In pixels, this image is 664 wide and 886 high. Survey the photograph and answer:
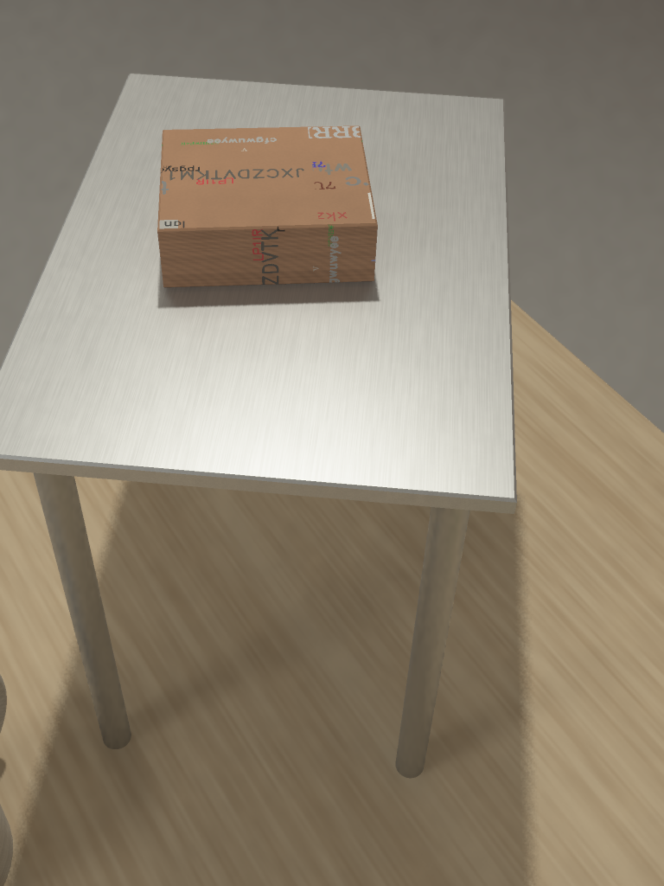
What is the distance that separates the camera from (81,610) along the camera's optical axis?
47.3cm

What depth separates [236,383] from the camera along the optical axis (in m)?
0.40

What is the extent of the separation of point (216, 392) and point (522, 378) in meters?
0.40

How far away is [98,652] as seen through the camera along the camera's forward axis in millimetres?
499

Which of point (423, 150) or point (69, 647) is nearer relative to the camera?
point (423, 150)

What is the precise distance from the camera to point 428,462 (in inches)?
14.88

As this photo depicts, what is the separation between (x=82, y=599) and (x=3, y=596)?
0.18m

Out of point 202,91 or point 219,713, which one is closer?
point 202,91

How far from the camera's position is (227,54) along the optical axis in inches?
102.35

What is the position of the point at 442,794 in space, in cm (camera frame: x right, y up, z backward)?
(5.5, -17.6, -55.1)

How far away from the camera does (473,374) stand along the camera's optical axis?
0.41m

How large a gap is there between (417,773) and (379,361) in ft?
0.80

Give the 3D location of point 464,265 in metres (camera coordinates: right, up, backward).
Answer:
(0.055, 0.073, -0.454)

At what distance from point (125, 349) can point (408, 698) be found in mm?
211

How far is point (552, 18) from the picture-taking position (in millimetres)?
2767

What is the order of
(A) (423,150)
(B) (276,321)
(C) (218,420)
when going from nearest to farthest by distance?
1. (C) (218,420)
2. (B) (276,321)
3. (A) (423,150)

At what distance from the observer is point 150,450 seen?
14.91 inches
